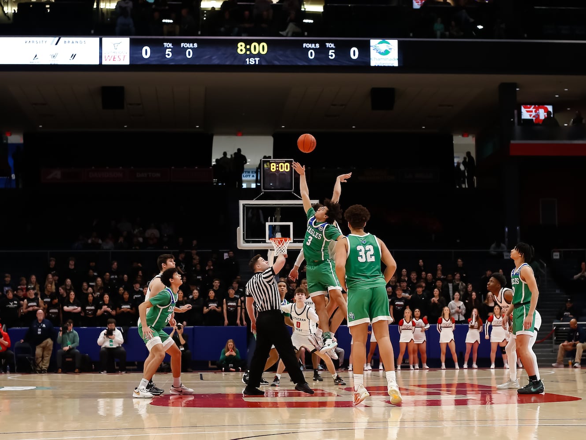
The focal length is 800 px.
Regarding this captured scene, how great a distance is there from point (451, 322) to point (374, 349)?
90.2 inches

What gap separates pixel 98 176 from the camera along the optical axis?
35118mm

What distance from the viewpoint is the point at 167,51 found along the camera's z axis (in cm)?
2667

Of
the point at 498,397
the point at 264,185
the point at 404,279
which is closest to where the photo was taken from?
the point at 498,397

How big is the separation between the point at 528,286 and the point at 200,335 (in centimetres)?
1219

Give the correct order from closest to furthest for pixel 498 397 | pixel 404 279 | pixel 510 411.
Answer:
1. pixel 510 411
2. pixel 498 397
3. pixel 404 279

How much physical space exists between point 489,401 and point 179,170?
26.6 meters

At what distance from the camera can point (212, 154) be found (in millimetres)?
39240

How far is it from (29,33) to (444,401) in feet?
70.2

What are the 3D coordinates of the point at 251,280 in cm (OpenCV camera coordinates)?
(-54, 80, 1060)

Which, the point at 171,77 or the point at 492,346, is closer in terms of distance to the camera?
the point at 492,346

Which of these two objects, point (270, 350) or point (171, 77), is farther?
point (171, 77)

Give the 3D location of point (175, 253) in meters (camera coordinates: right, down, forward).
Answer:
(-3.97, 1.12, 27.28)

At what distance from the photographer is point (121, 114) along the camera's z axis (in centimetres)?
3470

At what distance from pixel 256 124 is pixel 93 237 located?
11.0 meters

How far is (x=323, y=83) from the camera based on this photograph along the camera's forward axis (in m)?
29.0

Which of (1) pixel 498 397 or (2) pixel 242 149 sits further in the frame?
(2) pixel 242 149

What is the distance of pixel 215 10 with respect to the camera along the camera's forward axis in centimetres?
2720

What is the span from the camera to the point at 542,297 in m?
26.8

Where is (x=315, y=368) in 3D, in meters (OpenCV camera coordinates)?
(0.40, 2.66, 14.36)

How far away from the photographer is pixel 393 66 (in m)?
27.1

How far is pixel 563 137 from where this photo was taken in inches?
1157

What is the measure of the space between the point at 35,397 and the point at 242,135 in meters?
29.3
